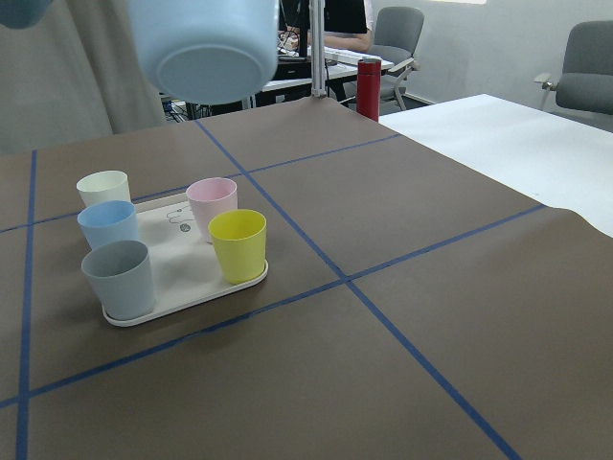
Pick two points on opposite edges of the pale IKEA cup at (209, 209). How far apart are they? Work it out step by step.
Physical span ≈ 6.9 cm
Opposite edges: (193, 215), (237, 200)
Apparent span = √((237 - 193)² + (215 - 200)²) = 46 px
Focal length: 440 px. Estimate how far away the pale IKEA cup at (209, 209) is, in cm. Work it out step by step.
Distance = focal length × physical span / apparent span = 440 × 6.9 / 46 = 66.0 cm
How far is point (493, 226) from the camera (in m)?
0.708
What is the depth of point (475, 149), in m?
1.223
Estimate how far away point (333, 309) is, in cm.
56.2
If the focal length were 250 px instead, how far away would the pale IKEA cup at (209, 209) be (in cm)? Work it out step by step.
Distance = focal length × physical span / apparent span = 250 × 6.9 / 46 = 37.5 cm
